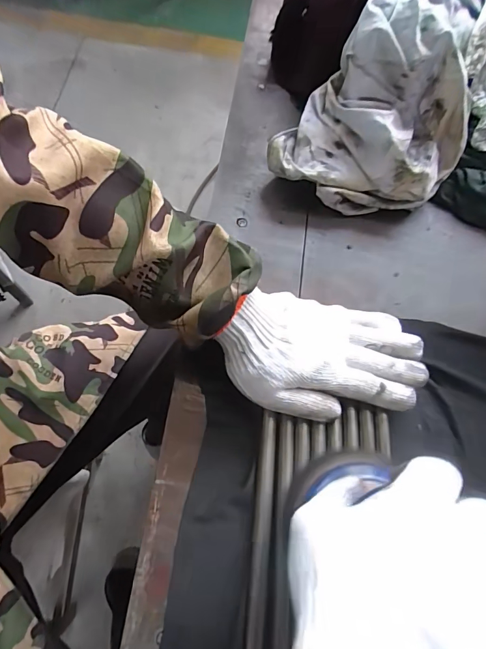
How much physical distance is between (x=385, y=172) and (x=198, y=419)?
0.306 m

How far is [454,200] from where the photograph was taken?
0.434 metres

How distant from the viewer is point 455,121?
1.308 ft

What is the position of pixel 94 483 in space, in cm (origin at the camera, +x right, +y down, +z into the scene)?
(-36.7, 39.3, 91.2)

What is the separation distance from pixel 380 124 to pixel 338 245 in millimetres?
121

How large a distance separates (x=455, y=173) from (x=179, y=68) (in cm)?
118.8

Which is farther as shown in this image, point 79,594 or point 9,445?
point 79,594

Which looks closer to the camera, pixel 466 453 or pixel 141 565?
pixel 141 565

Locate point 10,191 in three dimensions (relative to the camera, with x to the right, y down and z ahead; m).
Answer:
(-0.130, -0.074, 0.207)

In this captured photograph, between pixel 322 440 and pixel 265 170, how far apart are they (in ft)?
0.960

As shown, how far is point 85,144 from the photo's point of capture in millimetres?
234

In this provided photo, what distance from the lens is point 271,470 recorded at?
31.1 cm

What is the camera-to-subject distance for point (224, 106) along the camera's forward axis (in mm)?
1270

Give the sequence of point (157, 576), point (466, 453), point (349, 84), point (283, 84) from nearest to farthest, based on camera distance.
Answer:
point (157, 576) < point (466, 453) < point (349, 84) < point (283, 84)

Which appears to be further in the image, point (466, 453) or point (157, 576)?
point (466, 453)

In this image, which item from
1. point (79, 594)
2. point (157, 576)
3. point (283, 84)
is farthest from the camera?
point (79, 594)

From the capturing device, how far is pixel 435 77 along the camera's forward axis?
1.308ft

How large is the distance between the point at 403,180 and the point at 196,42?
4.470 ft

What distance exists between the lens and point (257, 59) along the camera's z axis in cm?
48.9

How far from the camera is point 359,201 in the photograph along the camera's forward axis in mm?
412

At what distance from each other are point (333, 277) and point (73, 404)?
0.304 metres

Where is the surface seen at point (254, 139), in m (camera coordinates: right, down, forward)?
(0.012, -0.215, 0.447)

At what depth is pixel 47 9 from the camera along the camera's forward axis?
1.456m
